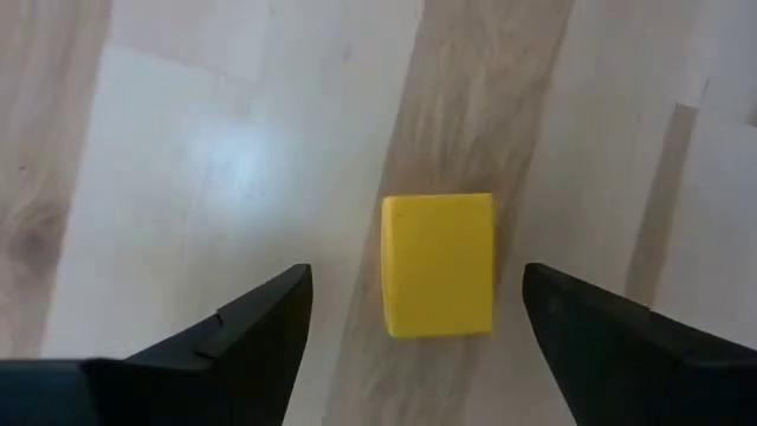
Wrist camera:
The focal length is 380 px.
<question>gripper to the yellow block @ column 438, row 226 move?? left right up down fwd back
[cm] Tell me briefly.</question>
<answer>0.5 cm right, 1.8 cm up and 0.2 cm back.</answer>
